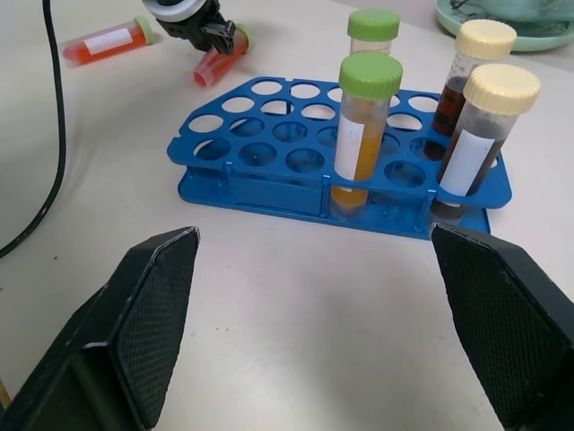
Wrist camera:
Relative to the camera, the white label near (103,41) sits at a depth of 43.7 cm.
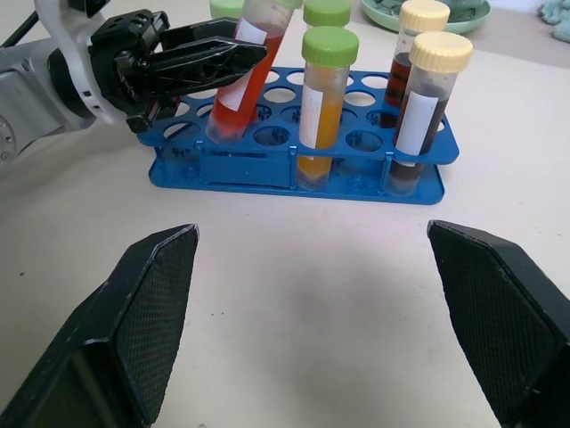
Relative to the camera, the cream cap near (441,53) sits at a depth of 20.0 cm.
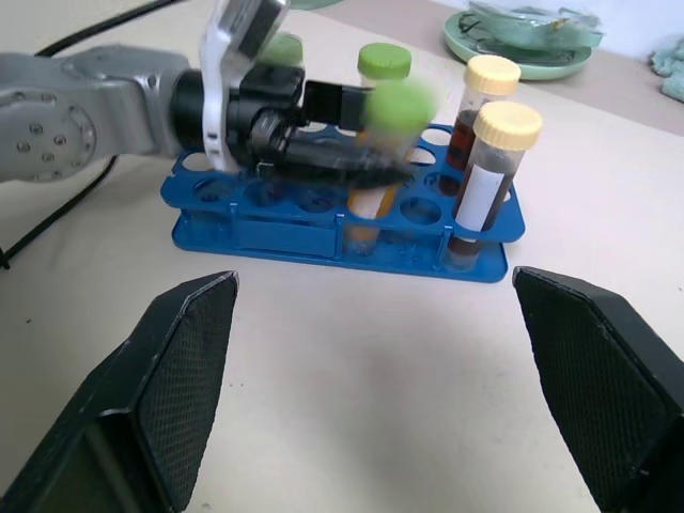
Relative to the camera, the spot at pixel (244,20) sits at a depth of 19.4 cm.
